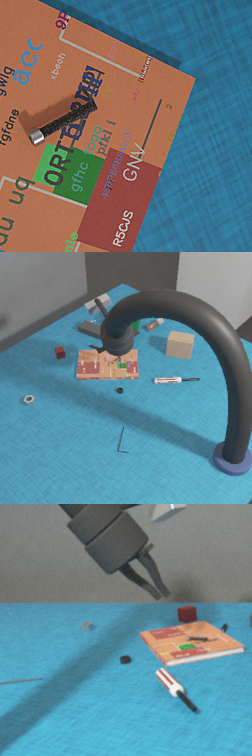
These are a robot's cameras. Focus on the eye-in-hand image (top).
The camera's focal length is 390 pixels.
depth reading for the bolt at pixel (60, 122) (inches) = 7
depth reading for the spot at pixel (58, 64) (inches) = 8
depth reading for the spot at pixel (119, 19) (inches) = 9
